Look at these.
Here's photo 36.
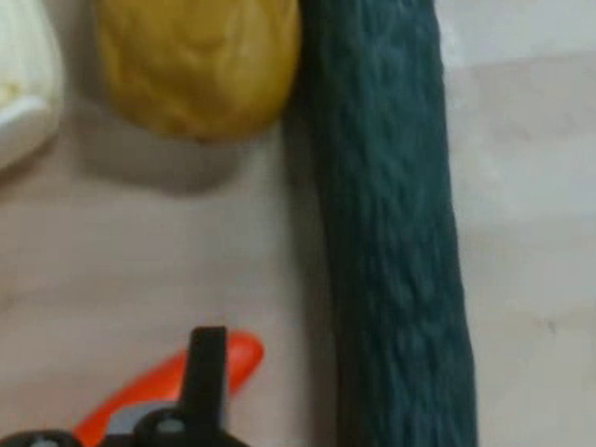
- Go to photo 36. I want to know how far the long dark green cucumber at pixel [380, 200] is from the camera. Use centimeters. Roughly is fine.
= 24
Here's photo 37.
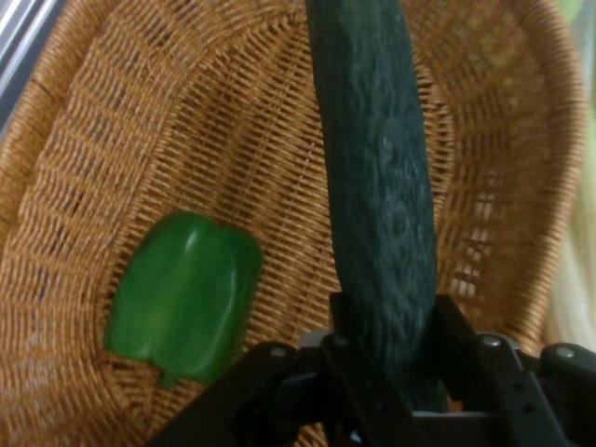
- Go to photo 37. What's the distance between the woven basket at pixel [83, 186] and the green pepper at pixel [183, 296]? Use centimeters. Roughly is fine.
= 10
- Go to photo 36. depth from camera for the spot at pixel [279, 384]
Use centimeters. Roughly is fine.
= 26
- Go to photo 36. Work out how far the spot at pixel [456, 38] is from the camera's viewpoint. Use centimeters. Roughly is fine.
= 29
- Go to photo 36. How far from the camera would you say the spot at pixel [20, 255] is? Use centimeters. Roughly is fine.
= 27
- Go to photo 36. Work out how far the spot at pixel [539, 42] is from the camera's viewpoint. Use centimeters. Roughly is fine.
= 29
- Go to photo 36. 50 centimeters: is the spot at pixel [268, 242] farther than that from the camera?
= Nope.
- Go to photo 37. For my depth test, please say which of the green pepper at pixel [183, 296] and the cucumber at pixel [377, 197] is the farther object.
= green pepper
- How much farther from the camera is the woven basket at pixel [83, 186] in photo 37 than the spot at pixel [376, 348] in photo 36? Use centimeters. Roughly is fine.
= 9
